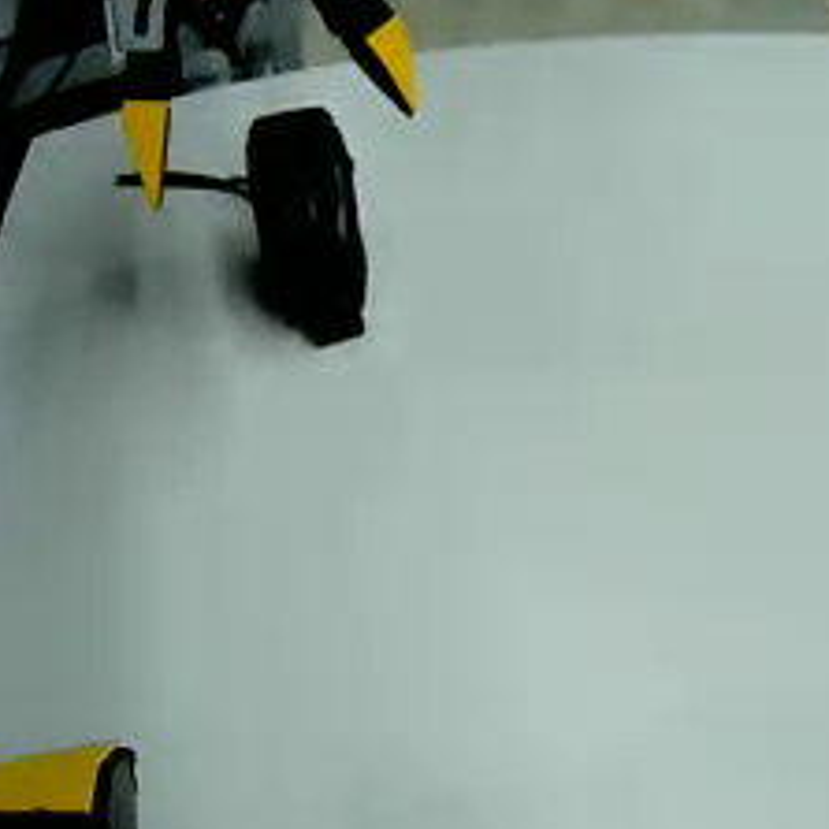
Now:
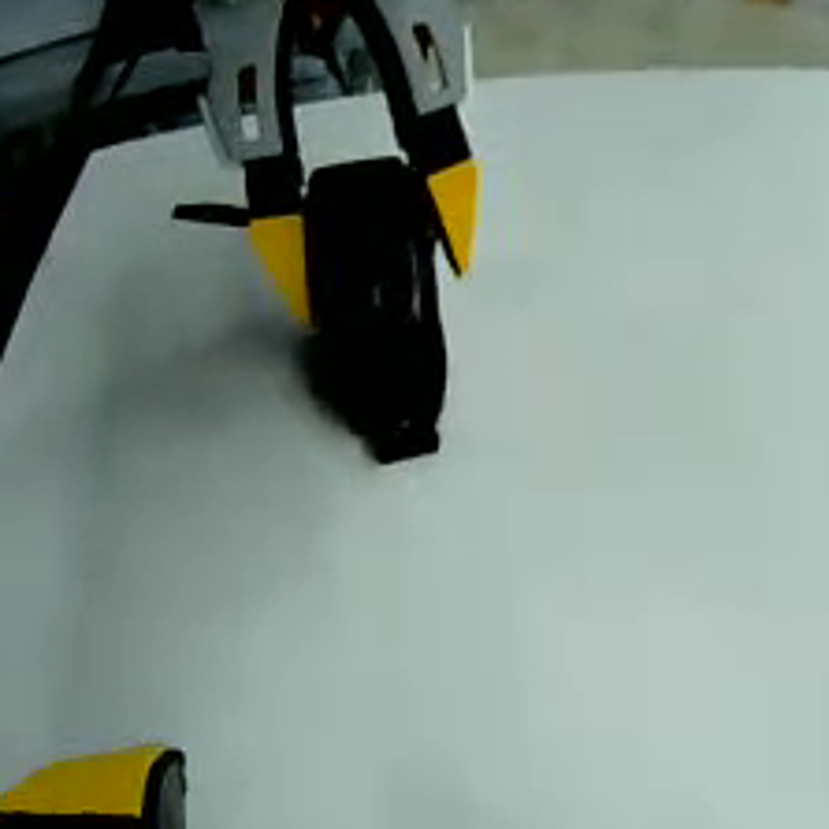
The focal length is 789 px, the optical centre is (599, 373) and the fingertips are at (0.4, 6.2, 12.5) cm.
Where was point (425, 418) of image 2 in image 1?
[351, 306]
